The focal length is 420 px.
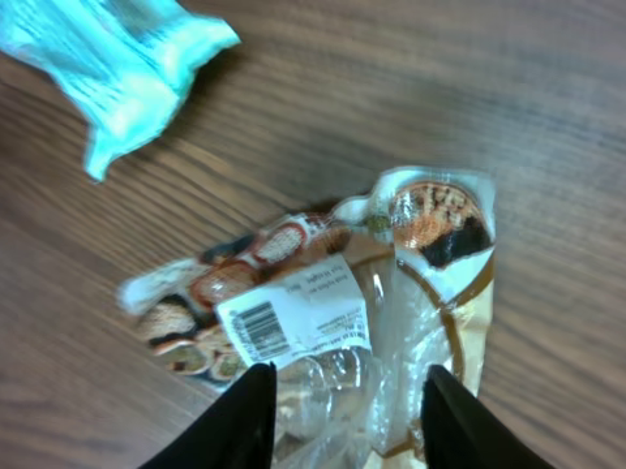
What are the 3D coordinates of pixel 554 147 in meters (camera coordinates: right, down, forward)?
(0.100, -0.036, 0.166)

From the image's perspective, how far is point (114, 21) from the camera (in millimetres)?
167

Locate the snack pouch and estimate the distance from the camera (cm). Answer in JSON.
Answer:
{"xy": [420, 235], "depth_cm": 16.2}

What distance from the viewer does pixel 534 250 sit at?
173mm

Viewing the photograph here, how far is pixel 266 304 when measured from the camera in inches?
5.97

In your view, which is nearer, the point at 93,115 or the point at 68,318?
the point at 93,115

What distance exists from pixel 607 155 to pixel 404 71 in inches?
3.54

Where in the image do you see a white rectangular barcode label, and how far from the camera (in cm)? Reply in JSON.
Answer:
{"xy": [294, 323], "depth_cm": 15.3}

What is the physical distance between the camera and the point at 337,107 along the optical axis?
7.31 inches

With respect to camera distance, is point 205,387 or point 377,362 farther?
point 205,387

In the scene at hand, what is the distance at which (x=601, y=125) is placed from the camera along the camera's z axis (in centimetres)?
16.0

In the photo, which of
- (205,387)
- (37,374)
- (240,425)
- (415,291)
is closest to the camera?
(240,425)

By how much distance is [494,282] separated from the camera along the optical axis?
17.8 centimetres

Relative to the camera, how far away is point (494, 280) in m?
0.18

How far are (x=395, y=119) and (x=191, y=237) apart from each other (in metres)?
0.11

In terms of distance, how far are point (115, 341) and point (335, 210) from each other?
137 millimetres

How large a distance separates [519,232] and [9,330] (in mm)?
269

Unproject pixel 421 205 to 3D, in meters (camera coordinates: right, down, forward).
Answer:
(0.043, -0.011, 0.162)

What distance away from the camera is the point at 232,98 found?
0.20m
